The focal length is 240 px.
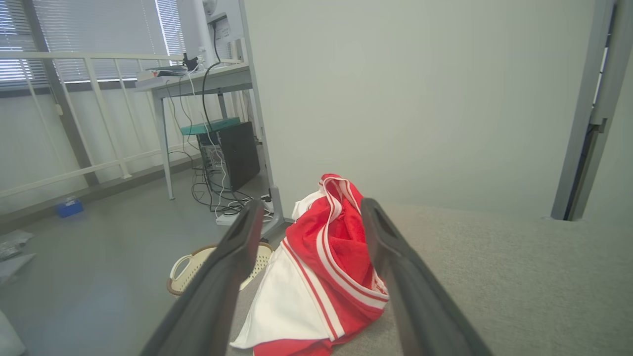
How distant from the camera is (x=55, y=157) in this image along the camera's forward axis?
1.46 metres

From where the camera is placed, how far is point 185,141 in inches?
76.29

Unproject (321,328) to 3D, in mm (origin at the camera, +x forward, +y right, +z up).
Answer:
(237, 4, -140)

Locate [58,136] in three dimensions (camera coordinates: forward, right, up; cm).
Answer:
(145.2, -164.9, 32.1)

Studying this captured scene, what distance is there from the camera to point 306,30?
2.372ft

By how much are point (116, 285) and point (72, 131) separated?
4.162 ft

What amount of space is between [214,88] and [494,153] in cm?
107.1

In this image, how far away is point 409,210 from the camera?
505 mm

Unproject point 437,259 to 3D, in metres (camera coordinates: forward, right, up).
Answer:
(0.342, 0.171, -0.103)

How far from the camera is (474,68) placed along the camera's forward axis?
1.954 ft

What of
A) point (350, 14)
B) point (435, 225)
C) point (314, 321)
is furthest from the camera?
point (350, 14)

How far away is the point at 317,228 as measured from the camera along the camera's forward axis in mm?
267

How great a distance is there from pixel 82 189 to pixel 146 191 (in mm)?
381

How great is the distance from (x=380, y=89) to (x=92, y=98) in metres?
1.90

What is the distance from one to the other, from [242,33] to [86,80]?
1372mm

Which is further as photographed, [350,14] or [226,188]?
[226,188]

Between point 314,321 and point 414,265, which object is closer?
point 414,265

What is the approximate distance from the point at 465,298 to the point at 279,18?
33.52 inches

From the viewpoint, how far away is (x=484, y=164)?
664mm

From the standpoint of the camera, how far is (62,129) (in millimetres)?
1460

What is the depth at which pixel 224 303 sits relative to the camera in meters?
0.07

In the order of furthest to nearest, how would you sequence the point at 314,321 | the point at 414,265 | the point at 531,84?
the point at 531,84 > the point at 314,321 > the point at 414,265

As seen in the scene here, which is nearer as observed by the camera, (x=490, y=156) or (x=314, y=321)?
(x=314, y=321)
